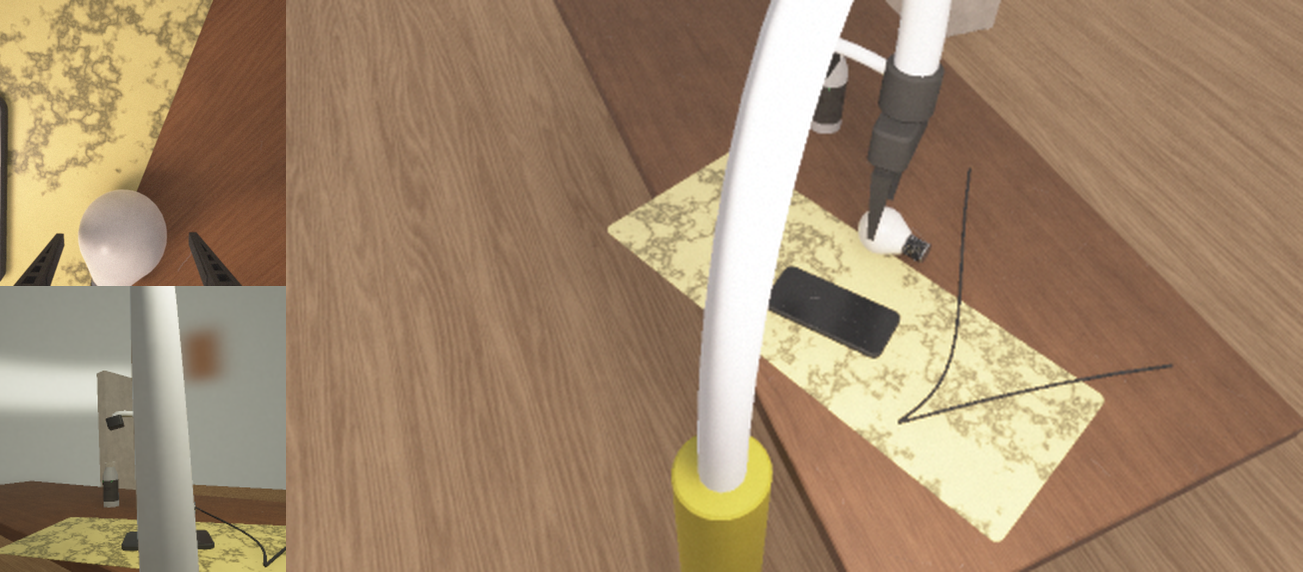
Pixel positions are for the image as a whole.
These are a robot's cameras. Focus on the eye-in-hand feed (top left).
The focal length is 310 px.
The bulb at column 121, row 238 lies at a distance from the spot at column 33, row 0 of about 15.2 cm.
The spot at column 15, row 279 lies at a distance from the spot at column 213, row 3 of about 24.1 cm.
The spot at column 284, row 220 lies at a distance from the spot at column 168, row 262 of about 8.9 cm.
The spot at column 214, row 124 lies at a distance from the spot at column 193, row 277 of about 11.8 cm.
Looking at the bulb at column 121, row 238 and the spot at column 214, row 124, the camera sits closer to the bulb at column 121, row 238.
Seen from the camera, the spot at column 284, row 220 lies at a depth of 22.4 cm.
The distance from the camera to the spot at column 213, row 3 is 18.9 cm.
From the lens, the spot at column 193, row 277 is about 23.4 cm away.
